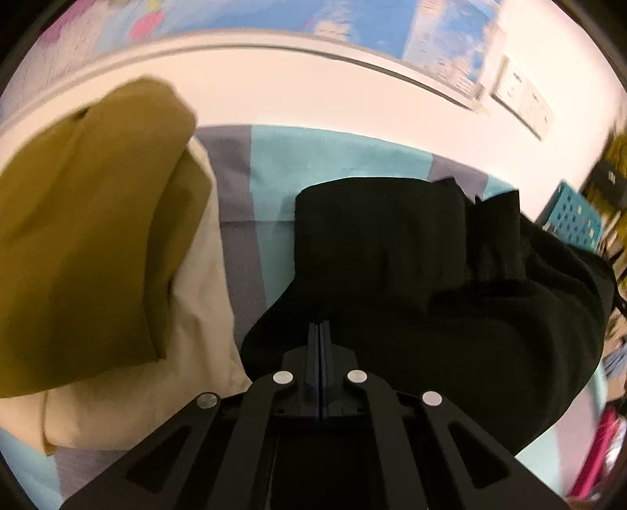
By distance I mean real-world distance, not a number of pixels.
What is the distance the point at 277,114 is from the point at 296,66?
0.059 meters

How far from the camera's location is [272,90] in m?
0.196

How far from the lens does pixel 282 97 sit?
0.205 meters

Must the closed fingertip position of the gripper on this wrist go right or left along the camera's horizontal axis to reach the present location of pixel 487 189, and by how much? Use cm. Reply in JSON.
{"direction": "right", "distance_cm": 34.5}

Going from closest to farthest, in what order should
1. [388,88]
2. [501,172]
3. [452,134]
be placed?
[388,88] → [452,134] → [501,172]

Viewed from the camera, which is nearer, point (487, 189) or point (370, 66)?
point (370, 66)

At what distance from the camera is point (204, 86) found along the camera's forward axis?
0.558ft

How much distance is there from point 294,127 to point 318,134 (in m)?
0.028

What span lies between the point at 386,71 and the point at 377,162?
12.1 centimetres

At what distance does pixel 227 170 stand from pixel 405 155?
0.755 ft

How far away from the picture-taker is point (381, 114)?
0.797ft

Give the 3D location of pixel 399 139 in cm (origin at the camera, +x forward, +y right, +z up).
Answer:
(27.6, 11.9, 17.4)

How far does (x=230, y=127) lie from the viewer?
20.7 cm

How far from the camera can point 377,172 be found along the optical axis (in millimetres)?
282

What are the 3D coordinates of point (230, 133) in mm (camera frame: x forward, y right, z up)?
(209, -85, 140)

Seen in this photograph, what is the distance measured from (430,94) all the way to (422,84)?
0.021 m

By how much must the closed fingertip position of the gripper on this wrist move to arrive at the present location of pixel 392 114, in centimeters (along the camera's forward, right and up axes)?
(11.4, 10.1, 22.8)

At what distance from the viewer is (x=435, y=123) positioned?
0.261 m

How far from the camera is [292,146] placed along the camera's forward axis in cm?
23.5

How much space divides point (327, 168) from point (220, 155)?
120 millimetres

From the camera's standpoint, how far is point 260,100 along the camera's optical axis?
0.661ft

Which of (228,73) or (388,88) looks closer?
(228,73)

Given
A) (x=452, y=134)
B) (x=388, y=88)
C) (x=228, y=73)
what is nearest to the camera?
(x=228, y=73)

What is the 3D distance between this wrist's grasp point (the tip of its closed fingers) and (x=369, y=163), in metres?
0.230

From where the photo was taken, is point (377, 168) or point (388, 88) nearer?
point (388, 88)

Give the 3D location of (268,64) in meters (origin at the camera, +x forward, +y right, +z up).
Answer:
(0.172, -0.044, 0.203)
